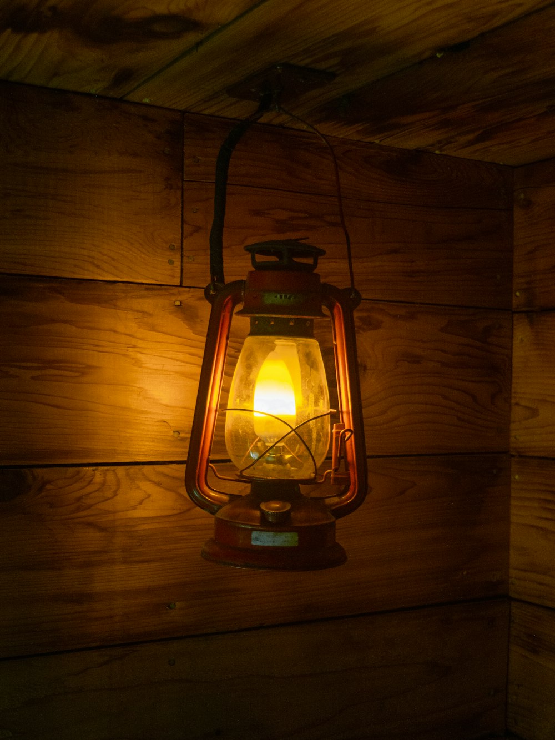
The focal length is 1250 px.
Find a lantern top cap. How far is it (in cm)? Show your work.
Location: (285, 255)
Edge pixels: (245, 250), (324, 253)
Apparent size = √((324 - 245)² + (253 - 250)²) = 79 px
Real size ≈ 5.8 cm
Distance = focal length · real size / apparent size = 1250 · 5.8 / 79 = 91.8 cm
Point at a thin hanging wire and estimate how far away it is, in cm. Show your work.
Location: (223, 191)
Edge pixels: (211, 292), (263, 95)
Apparent size = √((263 - 211)² + (292 - 95)²) = 204 px
Real size ≈ 15.5 cm
Distance = focal length · real size / apparent size = 1250 · 15.5 / 204 = 95.0 cm
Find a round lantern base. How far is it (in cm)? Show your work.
Location: (275, 531)
Edge pixels: (214, 528), (334, 534)
Apparent size = √((334 - 214)² + (534 - 528)²) = 120 px
Real size ≈ 8.6 cm
Distance = focal length · real size / apparent size = 1250 · 8.6 / 120 = 89.6 cm
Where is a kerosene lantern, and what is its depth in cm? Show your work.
Location: (277, 402)
Edge pixels: (270, 76), (285, 568)
Apparent size = √((285 - 270)² + (568 - 76)²) = 492 px
Real size ≈ 36.8 cm
Distance = focal length · real size / apparent size = 1250 · 36.8 / 492 = 93.5 cm
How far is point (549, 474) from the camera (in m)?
1.187
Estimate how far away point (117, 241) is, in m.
1.041
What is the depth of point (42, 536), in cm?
101.5
